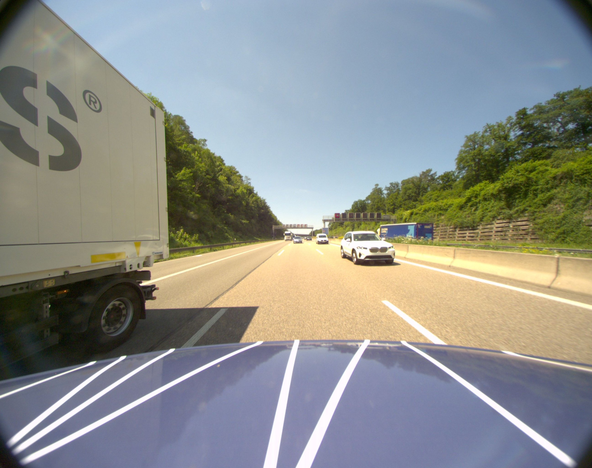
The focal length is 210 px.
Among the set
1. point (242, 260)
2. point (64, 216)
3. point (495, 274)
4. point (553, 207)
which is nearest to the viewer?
point (64, 216)

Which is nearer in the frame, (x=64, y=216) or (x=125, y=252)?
(x=64, y=216)

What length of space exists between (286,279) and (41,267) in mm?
6254

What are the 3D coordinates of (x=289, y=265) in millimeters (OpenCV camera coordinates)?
(-415, 1589, 11177)

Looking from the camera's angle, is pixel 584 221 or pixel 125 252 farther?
pixel 584 221

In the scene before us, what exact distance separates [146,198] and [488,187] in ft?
154

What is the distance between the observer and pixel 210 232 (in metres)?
34.7

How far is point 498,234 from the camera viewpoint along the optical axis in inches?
1201

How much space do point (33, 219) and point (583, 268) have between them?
31.0 feet

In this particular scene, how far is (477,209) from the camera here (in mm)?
35544

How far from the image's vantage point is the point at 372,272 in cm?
861

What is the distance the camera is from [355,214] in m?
57.4

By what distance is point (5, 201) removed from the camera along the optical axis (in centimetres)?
186

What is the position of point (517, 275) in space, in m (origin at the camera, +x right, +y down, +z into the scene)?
(6.42, 1.14, 6.07)

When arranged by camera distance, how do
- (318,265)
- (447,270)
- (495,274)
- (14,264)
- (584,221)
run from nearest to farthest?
(14,264) → (495,274) → (447,270) → (318,265) → (584,221)

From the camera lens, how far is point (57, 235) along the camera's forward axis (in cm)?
226

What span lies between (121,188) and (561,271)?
30.9 ft

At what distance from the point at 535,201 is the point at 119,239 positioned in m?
40.2

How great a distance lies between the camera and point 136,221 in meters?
3.34

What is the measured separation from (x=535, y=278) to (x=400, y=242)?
9.30 metres

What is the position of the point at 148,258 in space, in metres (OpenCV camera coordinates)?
(-2.56, 0.39, 3.59)

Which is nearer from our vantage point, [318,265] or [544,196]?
[318,265]

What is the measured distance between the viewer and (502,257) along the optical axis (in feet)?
21.6
